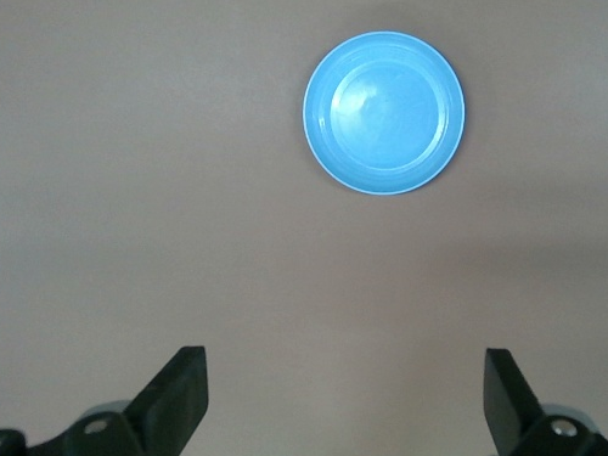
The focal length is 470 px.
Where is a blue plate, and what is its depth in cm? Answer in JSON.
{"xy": [383, 103], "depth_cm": 59.7}
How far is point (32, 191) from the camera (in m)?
0.645
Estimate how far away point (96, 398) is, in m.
0.686
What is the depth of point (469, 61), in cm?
59.0
